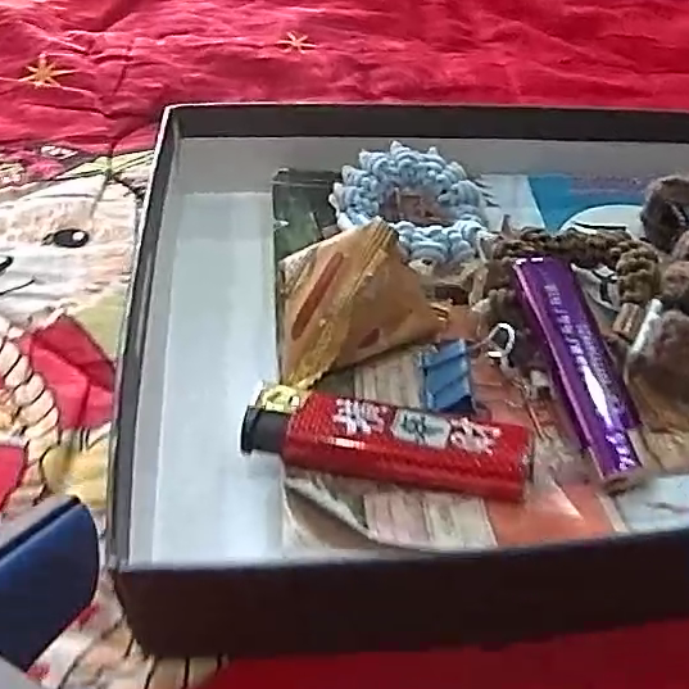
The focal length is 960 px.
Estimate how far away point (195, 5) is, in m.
0.539
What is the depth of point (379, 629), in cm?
22.3
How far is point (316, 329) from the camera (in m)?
0.291
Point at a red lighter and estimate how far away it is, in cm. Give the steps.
Location: (316, 431)
Opposite edges: (245, 419), (529, 467)
Size in pixels = √((529 - 245)² + (467 - 419)²) = 288 px
Physical size ≈ 8.1 cm
Distance from the camera = focal length · physical size / size in pixels = 960 · 8.1 / 288 = 27.0 cm
